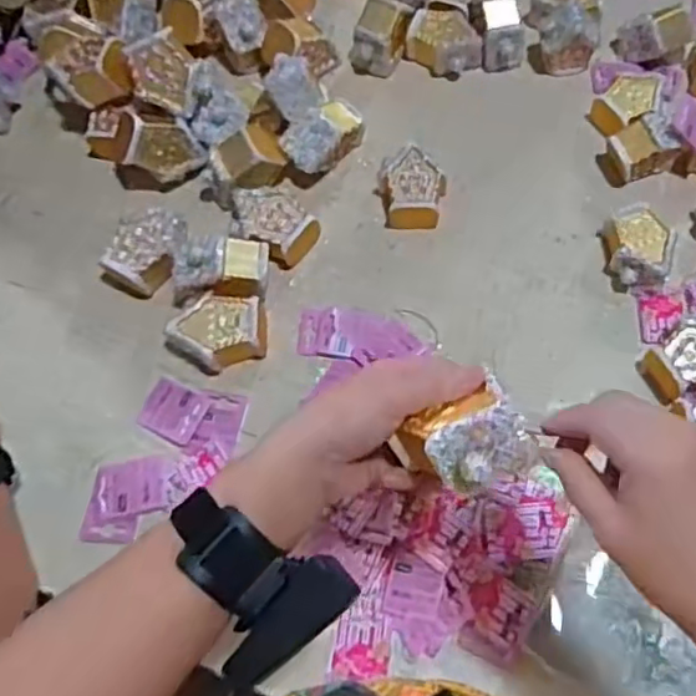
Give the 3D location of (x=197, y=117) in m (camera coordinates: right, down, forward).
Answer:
(-0.149, -0.240, 0.749)

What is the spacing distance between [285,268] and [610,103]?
0.39m

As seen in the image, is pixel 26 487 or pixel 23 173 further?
pixel 23 173

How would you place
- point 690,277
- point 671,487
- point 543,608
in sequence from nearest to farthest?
point 671,487 → point 543,608 → point 690,277

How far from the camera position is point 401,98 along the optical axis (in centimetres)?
80.4

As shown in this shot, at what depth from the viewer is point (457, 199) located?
744 mm

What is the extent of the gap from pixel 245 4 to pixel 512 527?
605 millimetres

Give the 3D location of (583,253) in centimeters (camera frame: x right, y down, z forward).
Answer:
(24.5, -9.9, 70.5)

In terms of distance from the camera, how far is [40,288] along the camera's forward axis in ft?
2.51

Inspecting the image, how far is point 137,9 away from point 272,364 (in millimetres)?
433

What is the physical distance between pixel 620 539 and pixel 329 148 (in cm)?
51.2

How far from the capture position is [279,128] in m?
0.77

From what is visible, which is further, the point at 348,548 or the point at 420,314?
the point at 420,314

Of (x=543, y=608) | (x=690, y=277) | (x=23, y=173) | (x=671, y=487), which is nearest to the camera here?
(x=671, y=487)

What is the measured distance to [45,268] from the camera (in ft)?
2.53

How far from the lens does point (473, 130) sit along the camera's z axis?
0.78 metres

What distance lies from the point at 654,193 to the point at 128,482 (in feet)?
1.93

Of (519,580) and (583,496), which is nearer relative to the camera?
(583,496)

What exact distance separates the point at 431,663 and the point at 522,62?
25.04 inches

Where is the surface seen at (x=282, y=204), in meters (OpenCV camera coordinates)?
(-0.061, -0.146, 0.720)

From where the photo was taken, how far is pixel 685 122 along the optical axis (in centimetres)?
66.2

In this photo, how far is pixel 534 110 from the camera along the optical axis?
77.5cm

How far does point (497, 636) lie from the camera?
1.979 feet
